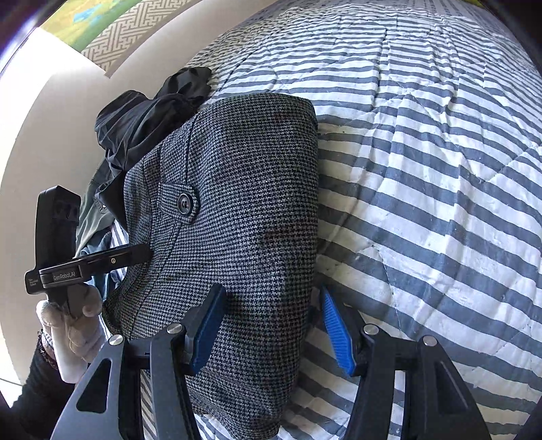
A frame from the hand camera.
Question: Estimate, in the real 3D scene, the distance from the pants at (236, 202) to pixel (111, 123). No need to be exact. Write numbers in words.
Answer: Twelve inches

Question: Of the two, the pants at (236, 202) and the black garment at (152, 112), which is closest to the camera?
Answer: The pants

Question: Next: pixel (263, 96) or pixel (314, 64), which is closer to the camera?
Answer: Pixel (263, 96)

